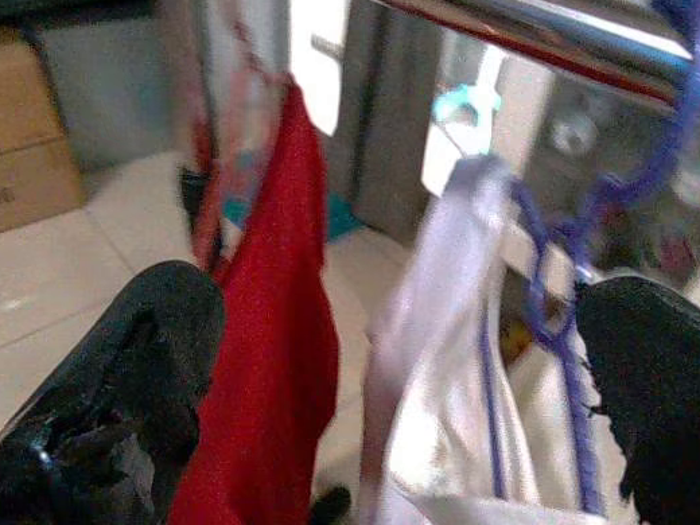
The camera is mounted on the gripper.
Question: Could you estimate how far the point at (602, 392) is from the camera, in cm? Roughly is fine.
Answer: 9

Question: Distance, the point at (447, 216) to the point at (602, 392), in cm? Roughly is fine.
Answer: 19

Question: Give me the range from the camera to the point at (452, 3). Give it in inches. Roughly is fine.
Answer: 6

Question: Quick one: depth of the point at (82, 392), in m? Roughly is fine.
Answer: 0.06

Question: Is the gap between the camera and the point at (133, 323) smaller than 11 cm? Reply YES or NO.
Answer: YES

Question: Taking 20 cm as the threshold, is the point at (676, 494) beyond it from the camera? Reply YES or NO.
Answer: NO

